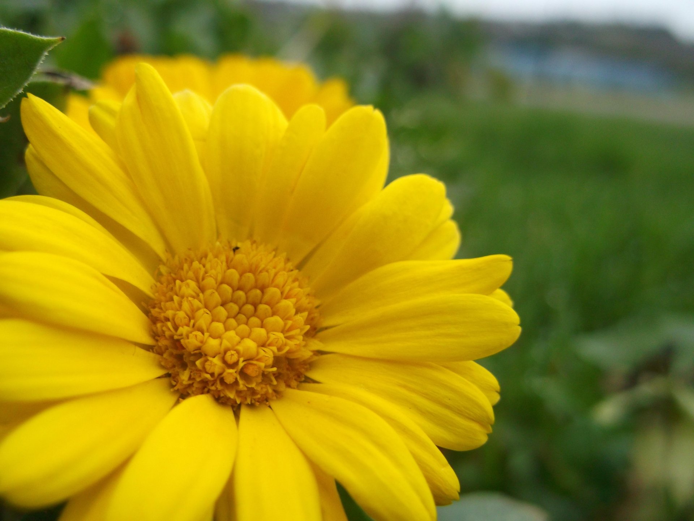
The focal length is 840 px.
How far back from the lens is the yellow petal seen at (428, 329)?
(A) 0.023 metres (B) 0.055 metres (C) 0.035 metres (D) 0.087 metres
D

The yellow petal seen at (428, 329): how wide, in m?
0.007 metres.

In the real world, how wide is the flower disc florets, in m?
0.018 metres.

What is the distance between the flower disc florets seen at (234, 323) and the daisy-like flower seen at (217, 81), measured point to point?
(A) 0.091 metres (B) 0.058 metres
B

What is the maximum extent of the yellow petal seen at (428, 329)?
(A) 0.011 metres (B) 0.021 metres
B

